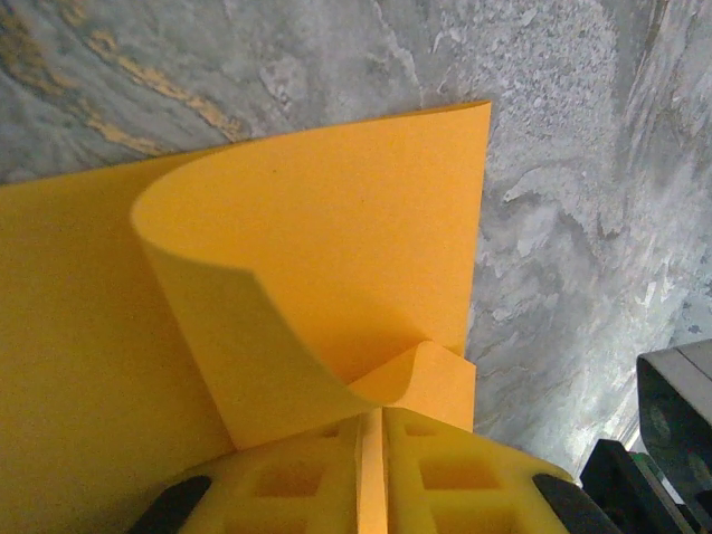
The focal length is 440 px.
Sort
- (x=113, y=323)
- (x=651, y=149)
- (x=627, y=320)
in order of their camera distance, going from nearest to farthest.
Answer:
(x=113, y=323) → (x=651, y=149) → (x=627, y=320)

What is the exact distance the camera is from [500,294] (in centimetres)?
12.5

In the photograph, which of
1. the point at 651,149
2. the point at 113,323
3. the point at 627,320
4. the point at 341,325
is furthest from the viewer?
the point at 627,320

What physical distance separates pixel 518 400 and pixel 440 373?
0.260ft

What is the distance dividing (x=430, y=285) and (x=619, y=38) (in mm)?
100

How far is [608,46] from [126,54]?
0.132 meters

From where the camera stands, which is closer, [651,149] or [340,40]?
[340,40]

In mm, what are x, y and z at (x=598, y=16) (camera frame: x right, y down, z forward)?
(64, -66, 113)

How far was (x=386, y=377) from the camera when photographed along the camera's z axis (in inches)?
3.59

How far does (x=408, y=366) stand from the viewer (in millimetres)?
94

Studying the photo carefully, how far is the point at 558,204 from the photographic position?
135mm

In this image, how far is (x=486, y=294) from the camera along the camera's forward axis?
0.119 m

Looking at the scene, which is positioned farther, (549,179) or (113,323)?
(549,179)

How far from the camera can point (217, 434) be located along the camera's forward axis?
67mm

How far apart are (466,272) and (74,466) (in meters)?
0.083

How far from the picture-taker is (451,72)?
0.079 m

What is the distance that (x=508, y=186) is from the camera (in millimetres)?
108

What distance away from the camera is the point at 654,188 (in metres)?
0.216

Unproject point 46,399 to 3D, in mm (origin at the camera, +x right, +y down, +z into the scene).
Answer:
(-34, 15, 48)

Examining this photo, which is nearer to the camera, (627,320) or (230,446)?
(230,446)

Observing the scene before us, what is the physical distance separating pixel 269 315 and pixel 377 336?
28 mm

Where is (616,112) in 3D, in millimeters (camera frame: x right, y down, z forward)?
(88, -52, 145)

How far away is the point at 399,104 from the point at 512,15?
3.6 cm
